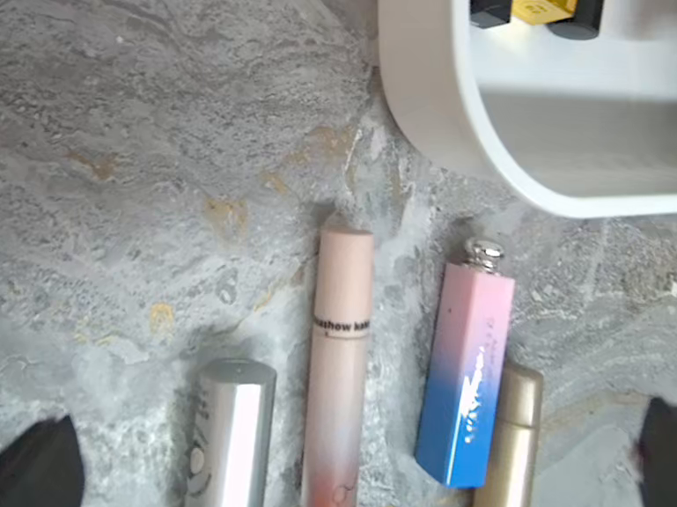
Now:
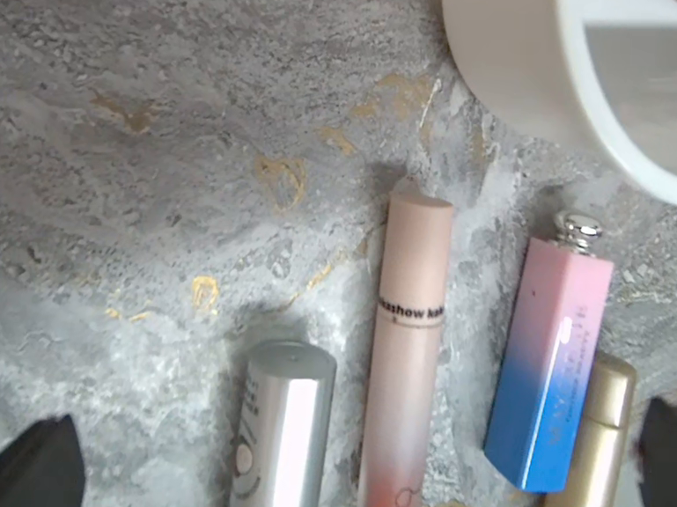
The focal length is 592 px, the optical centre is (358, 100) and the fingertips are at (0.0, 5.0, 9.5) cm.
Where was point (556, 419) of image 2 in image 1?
[473, 420]
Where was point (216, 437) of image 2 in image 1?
[172, 449]
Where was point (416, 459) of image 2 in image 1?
[351, 458]
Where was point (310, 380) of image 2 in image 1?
[254, 385]
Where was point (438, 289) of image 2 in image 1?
[364, 306]
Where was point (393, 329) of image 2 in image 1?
[325, 343]
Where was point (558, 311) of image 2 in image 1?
[469, 323]
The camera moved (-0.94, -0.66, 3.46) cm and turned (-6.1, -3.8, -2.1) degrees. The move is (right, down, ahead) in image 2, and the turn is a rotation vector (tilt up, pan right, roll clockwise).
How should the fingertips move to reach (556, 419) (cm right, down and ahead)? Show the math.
Match in image 1: (473, 420)
Lens distortion: small
Without the rotation = (473, 420) rotated by (6.1, 3.8, 2.1) degrees = (497, 351)
Disparity in y = 351 - 419 = -68 px
Pixels from centre = 351 - 100 = 251 px
Depth = (focal length × move down - pixels from centre × move ahead) / disparity = (592 × (-0.66) - 251 × 3.46) / (-68) = (-390.72 - 868.46) / (-68) = -1259.18 / (-68) = 18.5 cm
Right of the camera ≈ 6.2 cm
Down from the camera ≈ 9.3 cm
From the fingertips = (right, down, depth) - fingertips = (6.2, 9.3, 18.5) - (0.0, 5.0, 9.5) = (6.2, 4.3, 9.0) cm
Would the fingertips close on that exact spot? no
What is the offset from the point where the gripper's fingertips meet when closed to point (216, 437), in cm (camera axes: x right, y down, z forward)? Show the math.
Match in image 1: (172, 449)
Lens distortion: small
Without the rotation = (172, 449) rotated by (6.1, 3.8, 2.1) degrees = (212, 358)
Disparity in y = 358 - 437 = -79 px
Pixels from centre = 358 - 100 = 258 px
Depth = (focal length × move down - pixels from centre × move ahead) / disparity = (592 × (-0.66) - 258 × 3.46) / (-79) = (-390.72 - 892.68) / (-79) = -1283.4 / (-79) = 16.2 cm
Right of the camera ≈ -3.9 cm
Down from the camera ≈ 8.6 cm
From the fingertips = (right, down, depth) - fingertips = (-3.9, 8.6, 16.2) - (0.0, 5.0, 9.5) = (-3.9, 3.6, 6.7) cm
Would the fingertips close on that exact spot? no
